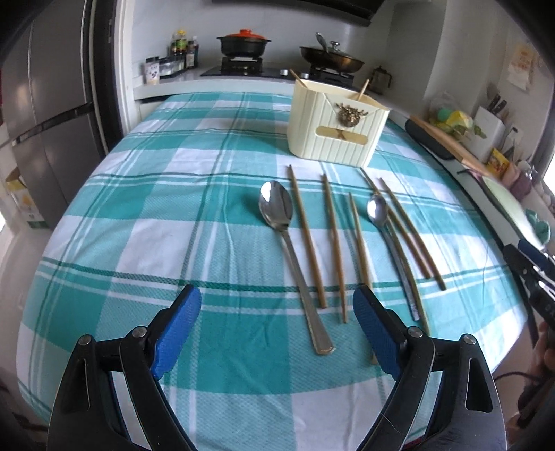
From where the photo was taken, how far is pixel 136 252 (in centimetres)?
19.4

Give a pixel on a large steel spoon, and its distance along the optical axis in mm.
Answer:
[278,212], 243 mm

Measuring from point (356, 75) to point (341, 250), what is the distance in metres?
1.350

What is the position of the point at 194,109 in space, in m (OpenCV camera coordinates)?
(-0.226, -0.334, 0.498)

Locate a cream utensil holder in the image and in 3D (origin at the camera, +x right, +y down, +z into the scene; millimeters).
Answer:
(335,125), at (97, -171, 312)

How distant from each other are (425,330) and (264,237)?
210mm

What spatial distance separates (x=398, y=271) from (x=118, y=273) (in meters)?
0.312

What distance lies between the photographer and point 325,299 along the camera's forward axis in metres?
0.190

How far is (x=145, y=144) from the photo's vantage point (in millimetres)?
344

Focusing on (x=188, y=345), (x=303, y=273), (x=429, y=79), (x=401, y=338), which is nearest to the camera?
(x=401, y=338)

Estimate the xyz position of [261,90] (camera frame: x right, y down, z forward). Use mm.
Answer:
(-50, -487, 637)

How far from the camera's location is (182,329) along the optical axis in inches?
3.45

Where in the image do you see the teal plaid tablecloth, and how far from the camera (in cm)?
(156, 215), 23.2 cm

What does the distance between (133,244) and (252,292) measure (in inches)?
5.63

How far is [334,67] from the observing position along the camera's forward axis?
0.738 meters

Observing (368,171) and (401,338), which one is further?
(368,171)

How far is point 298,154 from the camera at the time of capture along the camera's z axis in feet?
1.182

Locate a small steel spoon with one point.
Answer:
(378, 210)

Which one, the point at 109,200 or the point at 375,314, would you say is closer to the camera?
the point at 375,314

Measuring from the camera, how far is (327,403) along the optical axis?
0.124 m

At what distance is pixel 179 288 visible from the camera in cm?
17.8
